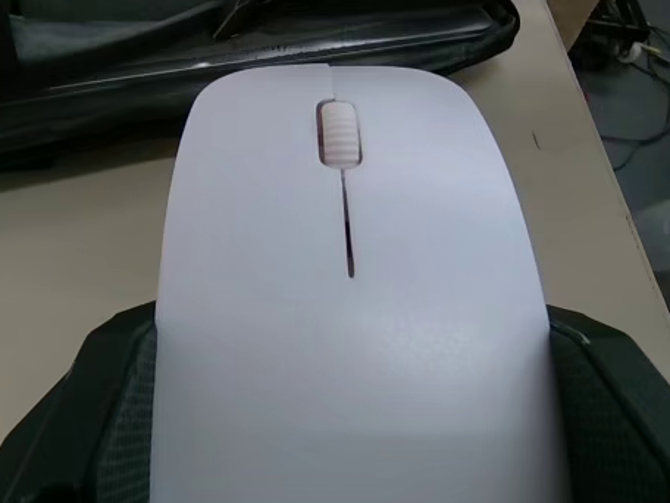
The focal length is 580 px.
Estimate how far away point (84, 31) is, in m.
0.215
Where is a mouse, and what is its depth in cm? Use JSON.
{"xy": [359, 441], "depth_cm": 7.4}
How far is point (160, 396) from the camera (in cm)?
7.8
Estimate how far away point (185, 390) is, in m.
0.078
